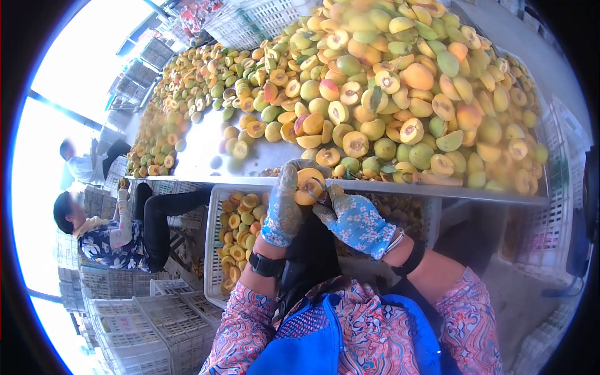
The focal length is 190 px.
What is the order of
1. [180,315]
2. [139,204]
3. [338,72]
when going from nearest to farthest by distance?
1. [338,72]
2. [180,315]
3. [139,204]

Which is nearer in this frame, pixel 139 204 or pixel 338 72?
pixel 338 72

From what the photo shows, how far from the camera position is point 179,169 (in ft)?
2.442

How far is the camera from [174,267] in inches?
45.06

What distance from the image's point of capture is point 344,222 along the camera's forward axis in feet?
0.925

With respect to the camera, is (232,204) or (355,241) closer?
(355,241)

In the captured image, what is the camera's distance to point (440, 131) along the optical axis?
0.316 m

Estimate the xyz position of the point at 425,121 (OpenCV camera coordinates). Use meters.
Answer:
(0.279, -0.169, 0.362)

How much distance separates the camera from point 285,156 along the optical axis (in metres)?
0.522

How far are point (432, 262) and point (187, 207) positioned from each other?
1.194 meters

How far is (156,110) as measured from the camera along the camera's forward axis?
104.1 centimetres

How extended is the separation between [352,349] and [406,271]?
14.7 centimetres

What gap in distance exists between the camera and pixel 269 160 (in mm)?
538

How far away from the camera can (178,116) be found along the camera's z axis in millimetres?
761

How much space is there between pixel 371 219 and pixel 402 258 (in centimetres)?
8.0

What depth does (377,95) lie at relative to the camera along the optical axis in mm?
349

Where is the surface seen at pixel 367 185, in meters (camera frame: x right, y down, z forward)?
(0.123, -0.017, 0.371)

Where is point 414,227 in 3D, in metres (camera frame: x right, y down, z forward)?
(0.391, 0.121, 0.606)

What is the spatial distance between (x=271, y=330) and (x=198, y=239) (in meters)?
1.026

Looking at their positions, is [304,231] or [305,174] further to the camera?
[304,231]

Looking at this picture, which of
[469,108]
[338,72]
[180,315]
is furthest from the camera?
[180,315]

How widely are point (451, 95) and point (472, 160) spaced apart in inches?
5.64

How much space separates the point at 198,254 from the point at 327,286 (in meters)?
1.029
